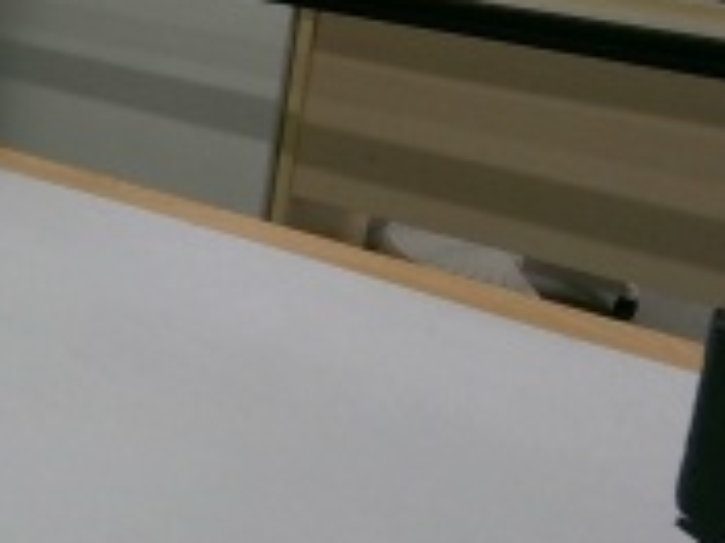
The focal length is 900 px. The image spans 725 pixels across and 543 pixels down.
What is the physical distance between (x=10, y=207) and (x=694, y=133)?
113.8 centimetres

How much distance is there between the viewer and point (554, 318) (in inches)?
19.92

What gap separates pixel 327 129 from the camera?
156.5 cm

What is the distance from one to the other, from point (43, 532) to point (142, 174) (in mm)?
1490

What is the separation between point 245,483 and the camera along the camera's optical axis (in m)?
0.28

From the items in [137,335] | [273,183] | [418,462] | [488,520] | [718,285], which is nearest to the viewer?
[488,520]

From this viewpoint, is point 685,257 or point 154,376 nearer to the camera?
point 154,376

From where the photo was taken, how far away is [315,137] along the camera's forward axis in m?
1.58

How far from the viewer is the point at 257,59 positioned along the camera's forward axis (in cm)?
152.9

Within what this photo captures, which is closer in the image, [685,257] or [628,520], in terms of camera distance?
[628,520]

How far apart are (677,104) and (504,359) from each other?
3.573ft

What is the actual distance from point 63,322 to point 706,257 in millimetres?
1248

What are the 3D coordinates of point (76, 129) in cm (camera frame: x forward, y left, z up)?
(168.0, 55.5, 27.7)

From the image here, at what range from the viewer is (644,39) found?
106.0cm

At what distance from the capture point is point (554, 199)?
148.1 centimetres

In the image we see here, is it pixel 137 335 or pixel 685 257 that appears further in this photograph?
pixel 685 257

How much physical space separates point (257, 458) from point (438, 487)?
59 mm

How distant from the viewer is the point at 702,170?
1398 millimetres

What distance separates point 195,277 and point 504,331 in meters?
0.14

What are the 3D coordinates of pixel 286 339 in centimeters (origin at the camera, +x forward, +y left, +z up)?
(37.6, 3.3, -2.9)

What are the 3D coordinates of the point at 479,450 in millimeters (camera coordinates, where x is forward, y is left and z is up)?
(322, -39, -62)

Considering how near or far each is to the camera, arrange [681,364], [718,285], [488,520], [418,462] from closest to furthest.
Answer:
[488,520], [418,462], [681,364], [718,285]

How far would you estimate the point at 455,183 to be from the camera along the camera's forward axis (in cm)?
152.2
